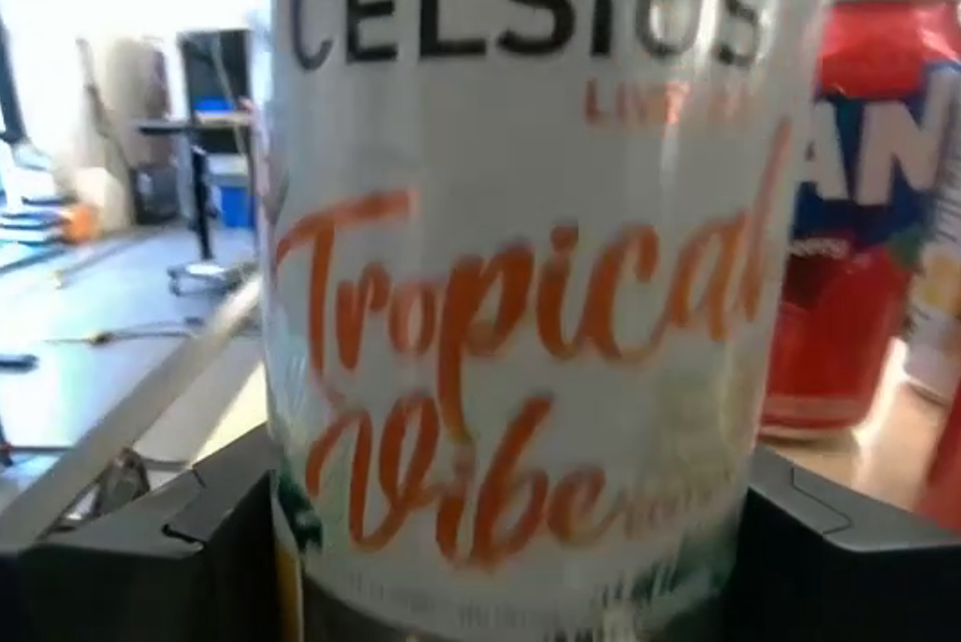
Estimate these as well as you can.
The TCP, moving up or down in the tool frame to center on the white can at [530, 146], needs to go 5.3 cm up.
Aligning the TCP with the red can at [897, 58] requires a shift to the right.
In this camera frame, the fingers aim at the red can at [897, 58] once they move up.
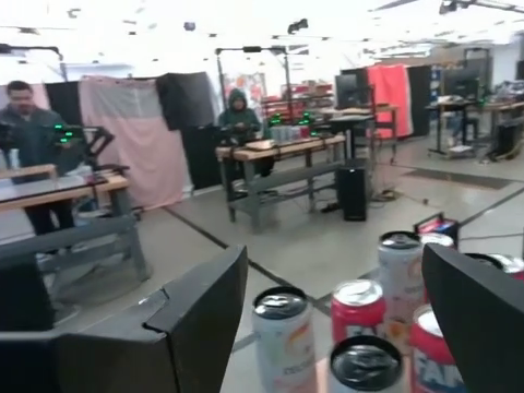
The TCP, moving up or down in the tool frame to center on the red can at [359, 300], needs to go 18.0 cm down.
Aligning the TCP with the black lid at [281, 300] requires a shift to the left.
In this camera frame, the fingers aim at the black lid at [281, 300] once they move down.
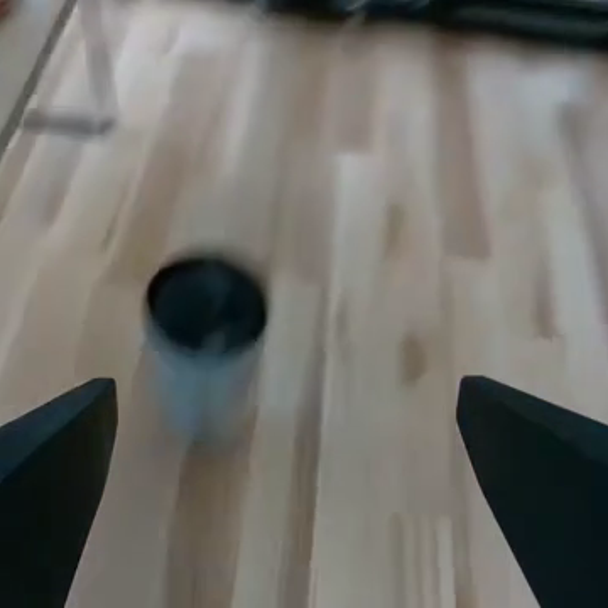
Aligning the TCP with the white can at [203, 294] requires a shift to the left.
